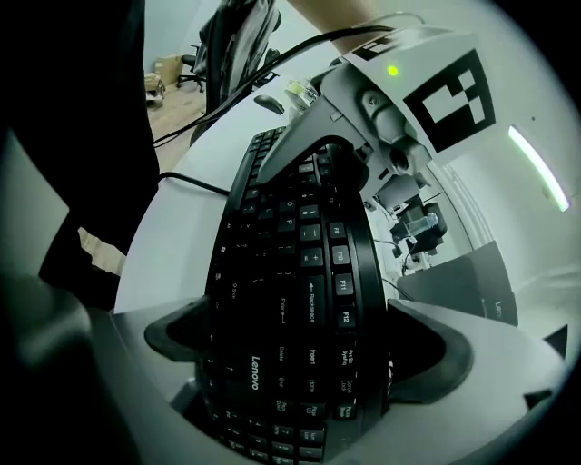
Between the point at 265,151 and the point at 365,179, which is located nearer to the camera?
the point at 365,179

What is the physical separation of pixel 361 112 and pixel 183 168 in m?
0.200

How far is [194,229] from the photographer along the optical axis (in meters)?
0.127

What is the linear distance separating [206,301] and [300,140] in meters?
0.148

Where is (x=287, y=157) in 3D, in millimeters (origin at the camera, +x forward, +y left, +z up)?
(100, 4, 60)

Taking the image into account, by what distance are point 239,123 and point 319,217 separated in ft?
0.974

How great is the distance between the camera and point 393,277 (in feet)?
1.229

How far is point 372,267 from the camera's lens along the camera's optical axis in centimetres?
9.5

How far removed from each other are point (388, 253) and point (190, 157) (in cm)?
55.1

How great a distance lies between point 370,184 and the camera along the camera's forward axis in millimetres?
130

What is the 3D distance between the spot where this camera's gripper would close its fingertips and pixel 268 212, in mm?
74

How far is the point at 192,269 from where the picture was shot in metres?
0.112

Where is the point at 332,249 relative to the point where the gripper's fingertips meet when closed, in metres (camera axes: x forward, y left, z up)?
(-0.004, -0.038, 0.040)

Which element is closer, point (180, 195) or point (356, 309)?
point (356, 309)

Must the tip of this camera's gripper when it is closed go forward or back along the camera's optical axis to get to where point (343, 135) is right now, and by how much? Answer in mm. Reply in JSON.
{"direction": "back", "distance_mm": 20}

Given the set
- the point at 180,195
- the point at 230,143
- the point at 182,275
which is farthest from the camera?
the point at 230,143

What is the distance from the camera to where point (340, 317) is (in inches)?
3.29

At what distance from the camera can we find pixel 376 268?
9.4cm

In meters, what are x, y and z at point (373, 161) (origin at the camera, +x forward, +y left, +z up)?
(0.107, -0.075, 0.066)

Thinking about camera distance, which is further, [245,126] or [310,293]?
[245,126]

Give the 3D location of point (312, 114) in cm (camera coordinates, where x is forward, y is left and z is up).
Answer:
(7.4, -1.4, 7.9)

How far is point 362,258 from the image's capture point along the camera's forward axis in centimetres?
9.7

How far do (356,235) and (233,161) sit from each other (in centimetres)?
20.5

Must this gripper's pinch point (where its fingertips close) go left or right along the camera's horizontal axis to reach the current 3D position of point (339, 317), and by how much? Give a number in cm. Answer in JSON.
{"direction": "right", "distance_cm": 3.9}

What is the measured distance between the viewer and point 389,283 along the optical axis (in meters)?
0.358

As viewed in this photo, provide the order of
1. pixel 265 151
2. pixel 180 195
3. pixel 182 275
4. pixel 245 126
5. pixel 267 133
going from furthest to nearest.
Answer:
pixel 245 126, pixel 267 133, pixel 265 151, pixel 180 195, pixel 182 275

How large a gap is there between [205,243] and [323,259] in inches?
4.63
